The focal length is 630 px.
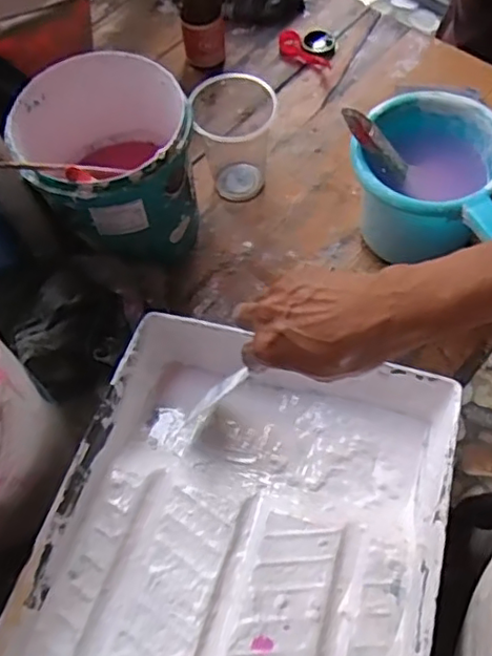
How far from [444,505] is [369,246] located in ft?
0.992

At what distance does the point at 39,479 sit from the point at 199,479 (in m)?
0.139

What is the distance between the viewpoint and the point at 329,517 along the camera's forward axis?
51.7 centimetres

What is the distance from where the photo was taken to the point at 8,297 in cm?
62.6

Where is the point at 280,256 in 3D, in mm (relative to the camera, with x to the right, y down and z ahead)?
(37, -78, 687)

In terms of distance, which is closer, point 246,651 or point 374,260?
point 246,651

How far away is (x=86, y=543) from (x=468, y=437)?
1.032 metres

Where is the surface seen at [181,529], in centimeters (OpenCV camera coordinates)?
(-5.3, 16.5, 51.1)

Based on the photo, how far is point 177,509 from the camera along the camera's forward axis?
1.713ft

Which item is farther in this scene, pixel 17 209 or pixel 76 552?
pixel 17 209

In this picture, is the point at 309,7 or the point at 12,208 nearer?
the point at 12,208

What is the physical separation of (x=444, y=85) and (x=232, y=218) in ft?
1.051

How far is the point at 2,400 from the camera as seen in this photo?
1.424ft

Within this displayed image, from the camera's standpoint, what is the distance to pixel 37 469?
547 mm

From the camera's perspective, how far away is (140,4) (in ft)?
2.947

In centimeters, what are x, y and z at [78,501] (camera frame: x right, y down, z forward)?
(-14.0, 14.5, 52.2)

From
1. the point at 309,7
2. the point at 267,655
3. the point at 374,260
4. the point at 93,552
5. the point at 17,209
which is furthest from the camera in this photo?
the point at 309,7

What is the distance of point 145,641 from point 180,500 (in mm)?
111

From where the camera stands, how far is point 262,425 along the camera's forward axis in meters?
0.583

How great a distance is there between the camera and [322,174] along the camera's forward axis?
732mm

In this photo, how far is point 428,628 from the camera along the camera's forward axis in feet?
1.393

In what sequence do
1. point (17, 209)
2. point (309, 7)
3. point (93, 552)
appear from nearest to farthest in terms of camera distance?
point (93, 552) < point (17, 209) < point (309, 7)

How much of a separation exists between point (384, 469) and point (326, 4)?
2.165ft
